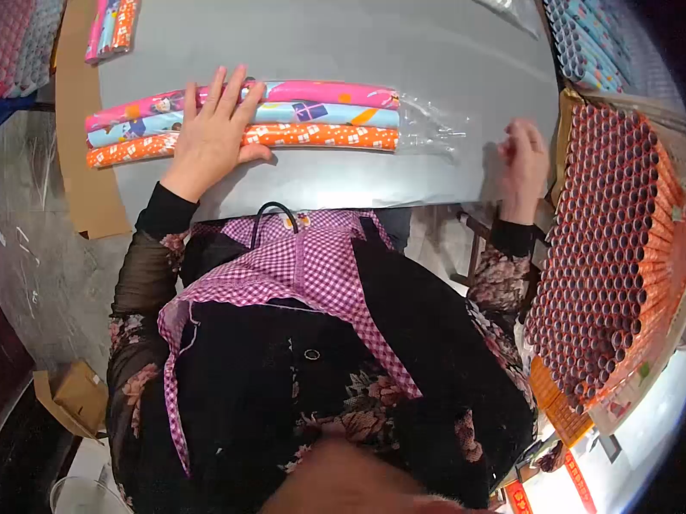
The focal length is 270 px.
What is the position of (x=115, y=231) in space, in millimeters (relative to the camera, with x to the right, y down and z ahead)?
(-364, -41, 309)

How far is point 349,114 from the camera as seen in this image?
307 mm

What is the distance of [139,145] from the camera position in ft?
0.840

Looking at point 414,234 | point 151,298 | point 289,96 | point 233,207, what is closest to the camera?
point 151,298

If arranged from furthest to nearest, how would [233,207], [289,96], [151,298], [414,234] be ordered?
[414,234], [233,207], [289,96], [151,298]

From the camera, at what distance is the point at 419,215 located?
0.966 m

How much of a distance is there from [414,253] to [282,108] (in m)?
0.810

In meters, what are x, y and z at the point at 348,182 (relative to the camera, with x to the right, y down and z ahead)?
(0.009, -0.111, 0.385)

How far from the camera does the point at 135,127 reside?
24.3cm

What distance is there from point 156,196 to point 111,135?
0.139 meters

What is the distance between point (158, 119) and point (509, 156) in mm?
480

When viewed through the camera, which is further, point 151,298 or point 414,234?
point 414,234

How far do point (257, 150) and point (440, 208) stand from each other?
823 mm

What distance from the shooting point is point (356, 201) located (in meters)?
0.396

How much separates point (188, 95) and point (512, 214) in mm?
445

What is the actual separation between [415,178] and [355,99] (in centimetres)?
15.6

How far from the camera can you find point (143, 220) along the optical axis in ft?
0.847

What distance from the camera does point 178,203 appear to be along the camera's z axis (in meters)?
0.275

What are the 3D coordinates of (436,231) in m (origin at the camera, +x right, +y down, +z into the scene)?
(0.370, -0.098, 0.994)

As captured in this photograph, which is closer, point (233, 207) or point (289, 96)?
point (289, 96)

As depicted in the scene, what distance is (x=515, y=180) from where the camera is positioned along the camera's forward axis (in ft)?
0.939

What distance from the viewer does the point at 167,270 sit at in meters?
0.269
